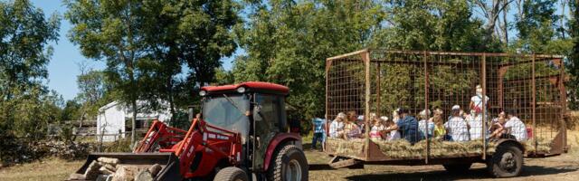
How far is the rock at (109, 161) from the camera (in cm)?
780.9
